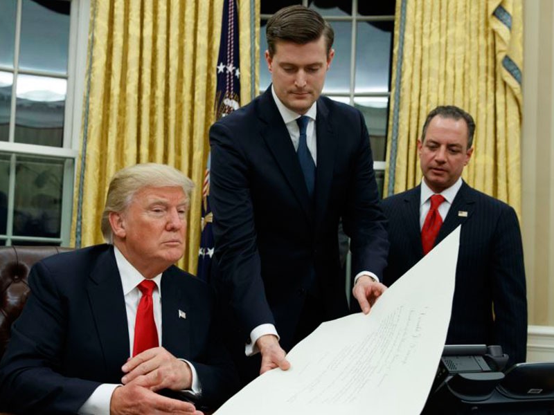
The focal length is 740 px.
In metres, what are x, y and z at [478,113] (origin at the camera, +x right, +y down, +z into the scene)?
(1.14, -0.54, 4.24)

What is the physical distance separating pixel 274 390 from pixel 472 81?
10.8 feet

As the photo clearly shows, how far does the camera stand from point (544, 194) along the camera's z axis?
14.1ft

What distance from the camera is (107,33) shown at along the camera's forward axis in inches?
161

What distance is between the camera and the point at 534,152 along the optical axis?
430cm

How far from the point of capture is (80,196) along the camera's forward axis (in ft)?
13.1

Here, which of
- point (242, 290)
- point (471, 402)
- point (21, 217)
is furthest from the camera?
point (21, 217)

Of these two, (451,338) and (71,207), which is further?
(71,207)

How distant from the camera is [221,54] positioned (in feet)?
13.5

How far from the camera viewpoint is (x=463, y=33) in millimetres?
4248

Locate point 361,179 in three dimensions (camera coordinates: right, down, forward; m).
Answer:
(0.24, -0.08, 2.17)

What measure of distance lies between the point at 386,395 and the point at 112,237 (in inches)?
44.1

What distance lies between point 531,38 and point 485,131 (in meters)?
0.64

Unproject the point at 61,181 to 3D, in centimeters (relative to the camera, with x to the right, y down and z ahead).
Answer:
(-126, -15, 431)

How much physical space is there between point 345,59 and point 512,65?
3.56ft

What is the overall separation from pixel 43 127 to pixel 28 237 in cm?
65

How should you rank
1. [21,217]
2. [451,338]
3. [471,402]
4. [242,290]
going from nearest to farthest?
1. [471,402]
2. [242,290]
3. [451,338]
4. [21,217]

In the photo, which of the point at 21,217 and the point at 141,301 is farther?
the point at 21,217

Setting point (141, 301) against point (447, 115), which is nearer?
point (141, 301)

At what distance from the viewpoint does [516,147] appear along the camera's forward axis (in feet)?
13.8

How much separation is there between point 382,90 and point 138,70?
1.58 metres

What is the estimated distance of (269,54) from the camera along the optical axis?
205cm

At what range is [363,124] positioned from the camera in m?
2.25
